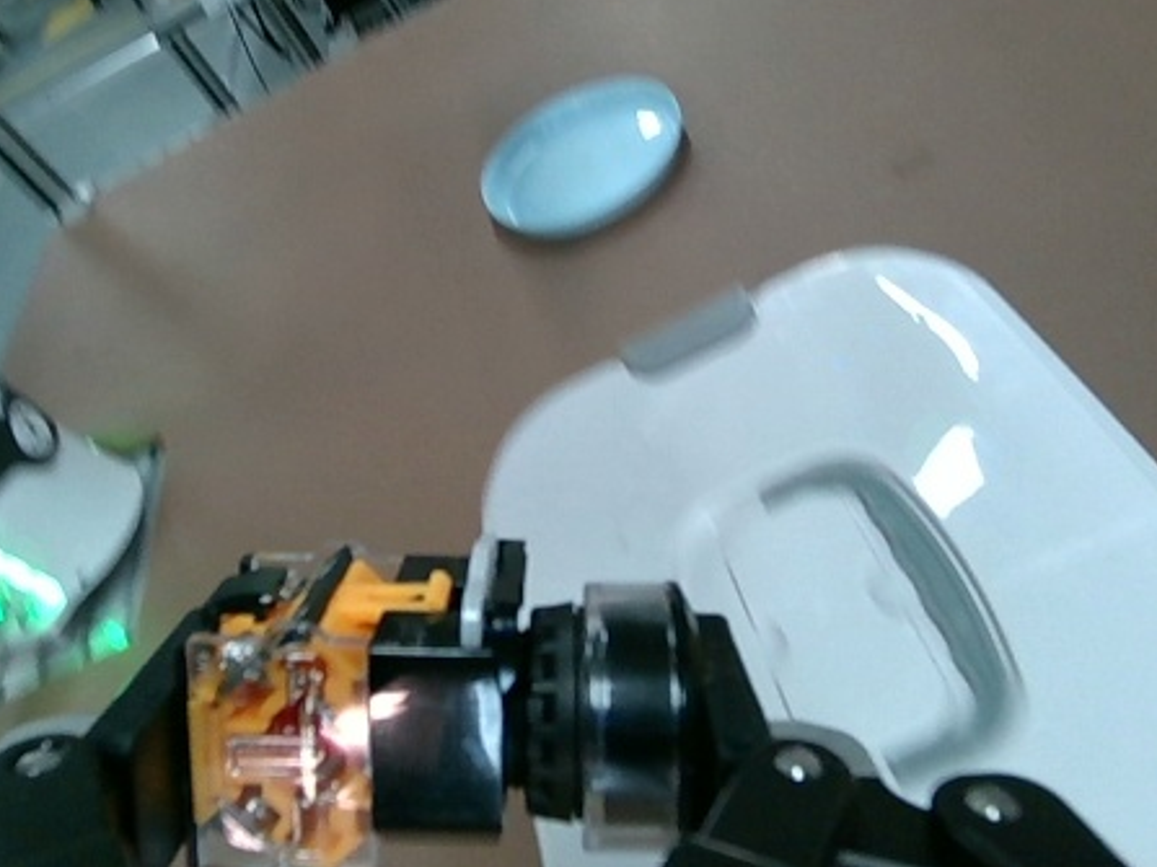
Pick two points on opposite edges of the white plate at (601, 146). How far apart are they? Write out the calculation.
True size ≈ 18.3 cm
Edges: (489, 213), (676, 106)
Apparent size = √((676 - 489)² + (213 - 106)²) = 215 px
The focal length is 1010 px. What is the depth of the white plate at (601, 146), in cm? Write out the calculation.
Depth = focal length × true size / apparent size = 1010 × 18.3 / 215 = 86.0 cm
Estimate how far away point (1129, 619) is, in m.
0.30
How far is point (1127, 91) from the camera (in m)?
0.66
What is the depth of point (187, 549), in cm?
76.3
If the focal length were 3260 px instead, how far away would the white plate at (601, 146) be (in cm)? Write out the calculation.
Depth = focal length × true size / apparent size = 3260 × 18.3 / 215 = 277.5 cm
